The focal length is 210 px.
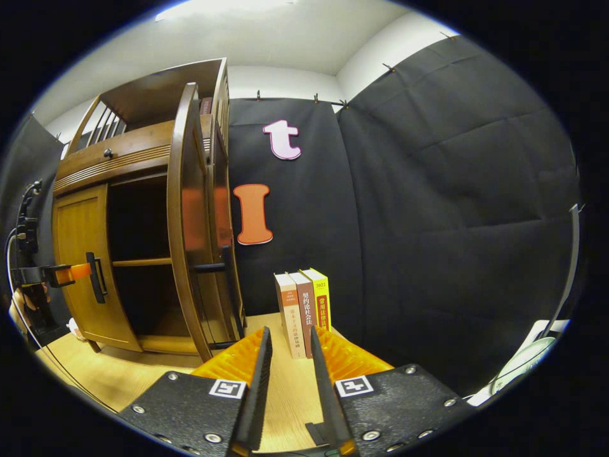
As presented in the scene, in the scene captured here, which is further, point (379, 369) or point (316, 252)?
point (316, 252)

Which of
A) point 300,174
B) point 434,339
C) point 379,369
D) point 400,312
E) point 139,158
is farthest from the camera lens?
point 300,174

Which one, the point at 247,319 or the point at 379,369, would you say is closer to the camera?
the point at 379,369

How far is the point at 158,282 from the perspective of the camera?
2.091 feet

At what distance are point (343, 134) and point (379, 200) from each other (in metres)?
0.512

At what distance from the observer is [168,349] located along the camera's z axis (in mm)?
291

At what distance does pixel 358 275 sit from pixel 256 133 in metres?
0.883

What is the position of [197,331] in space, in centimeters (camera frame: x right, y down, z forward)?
(-7.0, 7.8, 10.6)

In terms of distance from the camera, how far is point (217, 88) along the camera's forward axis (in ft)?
1.287

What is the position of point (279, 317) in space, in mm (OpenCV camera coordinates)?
(-88, 376, 686)

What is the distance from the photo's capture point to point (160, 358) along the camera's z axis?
1.053ft

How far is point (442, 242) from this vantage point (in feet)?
1.842

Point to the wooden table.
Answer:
(133, 374)

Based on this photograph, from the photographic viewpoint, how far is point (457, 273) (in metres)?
0.500

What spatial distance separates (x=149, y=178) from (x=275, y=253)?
57.7 cm

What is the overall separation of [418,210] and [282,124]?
30.06 inches

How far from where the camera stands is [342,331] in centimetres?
84.8

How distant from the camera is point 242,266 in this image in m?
0.762
